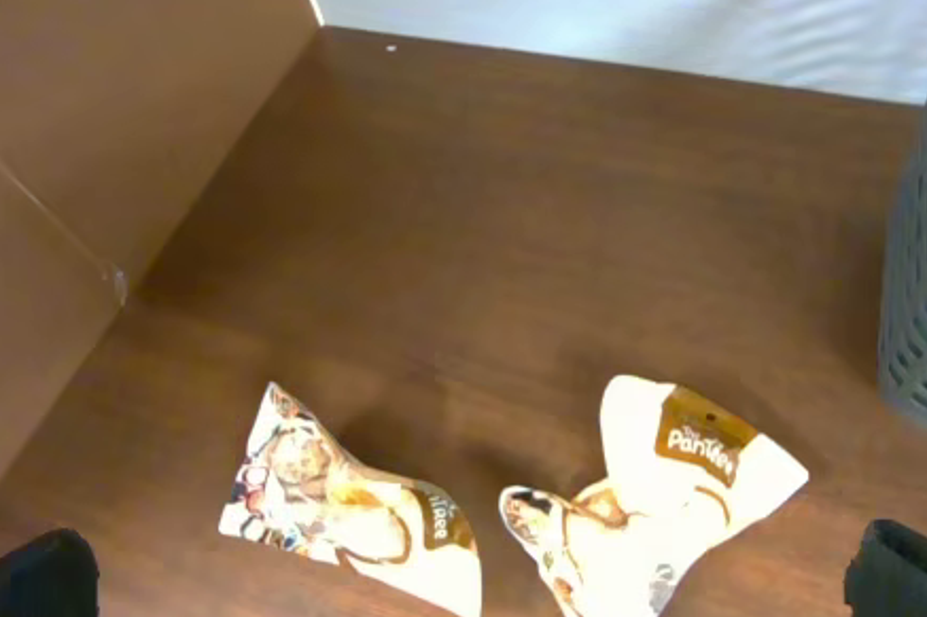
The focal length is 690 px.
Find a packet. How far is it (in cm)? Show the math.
Pixel: (703, 478)
Edge pixels: (556, 598), (723, 408)
Size in the image = √((723 − 556)² + (598 − 408)²) = 253 px
Physical size ≈ 17.5 cm
Distance from the camera = focal length × physical size / size in the image = 690 × 17.5 / 253 = 47.7 cm
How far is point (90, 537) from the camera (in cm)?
55.0
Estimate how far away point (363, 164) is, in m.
0.725
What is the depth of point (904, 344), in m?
0.455
